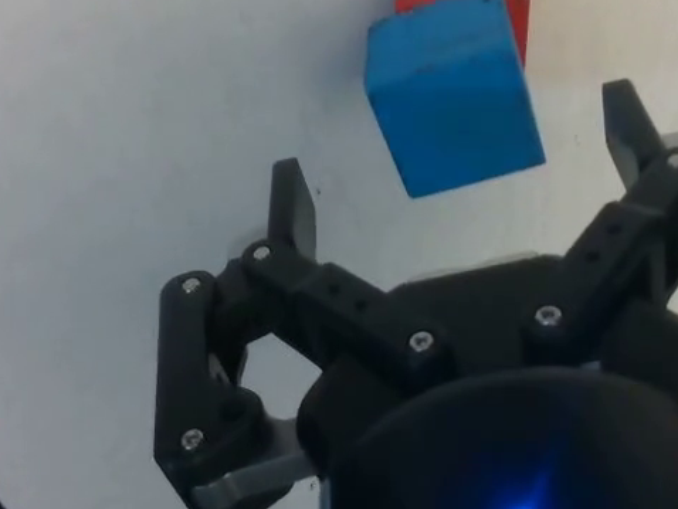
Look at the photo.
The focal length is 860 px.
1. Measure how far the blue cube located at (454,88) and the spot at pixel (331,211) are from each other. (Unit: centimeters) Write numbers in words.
Seventeen centimetres
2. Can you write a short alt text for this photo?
A black robot gripper near a blue block that partly covers something red on a pale surface.
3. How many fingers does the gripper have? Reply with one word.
Two
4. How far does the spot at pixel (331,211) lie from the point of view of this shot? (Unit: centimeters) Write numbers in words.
Forty-four centimetres
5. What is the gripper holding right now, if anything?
Nothing
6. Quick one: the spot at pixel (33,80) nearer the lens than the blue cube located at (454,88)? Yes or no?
No
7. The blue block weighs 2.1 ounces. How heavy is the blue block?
The blue block weighs 2.1 ounces.
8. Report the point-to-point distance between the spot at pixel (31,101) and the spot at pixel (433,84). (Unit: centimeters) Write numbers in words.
Twenty-two centimetres
